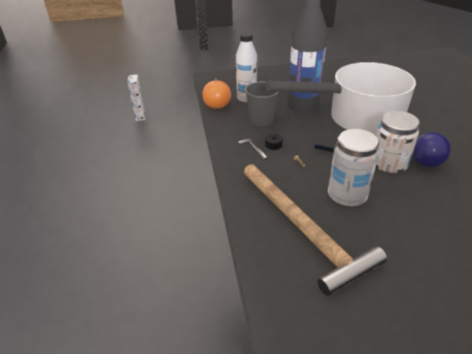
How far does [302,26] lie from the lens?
0.84 meters

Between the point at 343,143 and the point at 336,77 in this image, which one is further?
the point at 336,77

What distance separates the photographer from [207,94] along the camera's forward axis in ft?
3.10

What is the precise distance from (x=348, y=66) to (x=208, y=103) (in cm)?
34.3

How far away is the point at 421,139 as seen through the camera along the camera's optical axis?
2.490ft

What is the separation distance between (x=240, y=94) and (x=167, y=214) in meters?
0.77

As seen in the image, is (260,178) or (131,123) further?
(131,123)

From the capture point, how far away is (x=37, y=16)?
3.69m

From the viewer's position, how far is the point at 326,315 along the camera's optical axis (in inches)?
21.23

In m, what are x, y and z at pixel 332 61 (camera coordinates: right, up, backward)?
(0.287, 0.344, -1.183)

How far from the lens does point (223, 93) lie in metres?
0.94

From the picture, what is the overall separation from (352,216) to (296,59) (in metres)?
0.39

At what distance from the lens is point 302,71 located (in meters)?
0.89

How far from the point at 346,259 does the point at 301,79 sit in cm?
47.2

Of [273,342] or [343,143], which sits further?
[343,143]

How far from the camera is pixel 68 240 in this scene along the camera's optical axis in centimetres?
152.0

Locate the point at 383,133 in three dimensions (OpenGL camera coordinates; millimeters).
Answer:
(272, 79, -730)
